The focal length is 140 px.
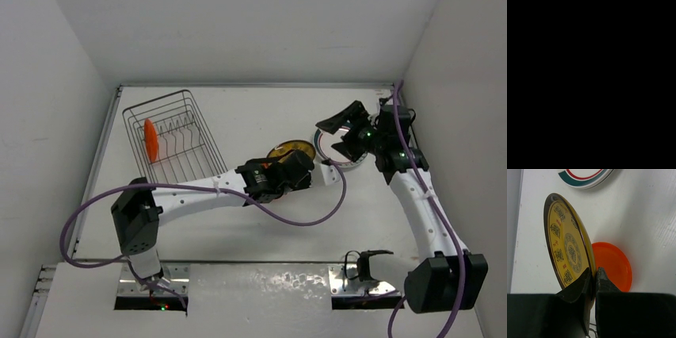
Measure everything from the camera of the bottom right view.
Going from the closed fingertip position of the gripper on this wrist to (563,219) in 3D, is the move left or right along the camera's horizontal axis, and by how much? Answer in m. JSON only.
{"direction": "left", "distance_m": 0.039}

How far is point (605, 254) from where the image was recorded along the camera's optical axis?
325mm

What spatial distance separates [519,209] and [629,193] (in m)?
0.442

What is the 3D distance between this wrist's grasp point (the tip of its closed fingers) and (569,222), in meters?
0.067

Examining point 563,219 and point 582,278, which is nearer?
point 582,278

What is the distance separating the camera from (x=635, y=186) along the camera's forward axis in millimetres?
274

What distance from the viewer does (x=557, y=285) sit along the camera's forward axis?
44.6 cm

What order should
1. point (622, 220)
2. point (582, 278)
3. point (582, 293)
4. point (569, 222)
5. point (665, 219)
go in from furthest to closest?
point (622, 220) → point (665, 219) → point (569, 222) → point (582, 278) → point (582, 293)

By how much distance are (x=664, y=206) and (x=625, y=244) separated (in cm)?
10.4

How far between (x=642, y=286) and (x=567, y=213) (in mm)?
218

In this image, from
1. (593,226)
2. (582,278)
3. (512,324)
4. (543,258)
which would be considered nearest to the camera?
(512,324)

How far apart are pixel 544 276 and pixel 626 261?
31.0cm

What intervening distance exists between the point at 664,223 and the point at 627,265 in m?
0.112

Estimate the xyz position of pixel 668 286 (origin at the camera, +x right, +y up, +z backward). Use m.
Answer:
(0.149, -0.065, -0.256)

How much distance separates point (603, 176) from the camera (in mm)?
293

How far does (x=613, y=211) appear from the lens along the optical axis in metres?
0.309

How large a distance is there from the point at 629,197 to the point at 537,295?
11.65 inches

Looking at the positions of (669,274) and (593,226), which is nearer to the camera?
(669,274)

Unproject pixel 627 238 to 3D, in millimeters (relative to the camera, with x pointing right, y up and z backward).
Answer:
(77, 33, -296)

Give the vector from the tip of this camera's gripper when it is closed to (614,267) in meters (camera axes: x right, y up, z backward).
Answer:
(0.051, -0.015, -0.166)

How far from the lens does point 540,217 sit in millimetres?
464

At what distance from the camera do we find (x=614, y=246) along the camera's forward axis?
309 mm

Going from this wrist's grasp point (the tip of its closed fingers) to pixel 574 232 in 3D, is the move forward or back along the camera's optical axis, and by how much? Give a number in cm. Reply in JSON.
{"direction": "forward", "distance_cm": 2.1}

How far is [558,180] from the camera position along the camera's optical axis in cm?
40.0

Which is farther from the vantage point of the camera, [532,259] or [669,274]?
[532,259]

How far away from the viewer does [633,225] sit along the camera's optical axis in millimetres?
285

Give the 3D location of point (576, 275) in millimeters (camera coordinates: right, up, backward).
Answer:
(-22, -33, -208)
